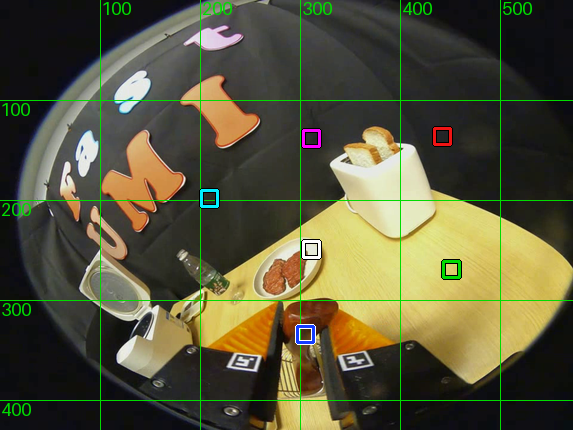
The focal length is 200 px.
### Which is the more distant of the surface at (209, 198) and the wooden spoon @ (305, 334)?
It would be the surface at (209, 198).

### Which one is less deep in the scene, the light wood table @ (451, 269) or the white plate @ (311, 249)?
The light wood table is nearer the lens.

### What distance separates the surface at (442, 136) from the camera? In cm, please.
Estimated at 40.5 cm.

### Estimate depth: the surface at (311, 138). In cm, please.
I'd estimate 55.7 cm.

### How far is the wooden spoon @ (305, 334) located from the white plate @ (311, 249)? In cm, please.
~36.2 cm

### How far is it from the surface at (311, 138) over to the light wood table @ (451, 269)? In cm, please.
~53.8 cm

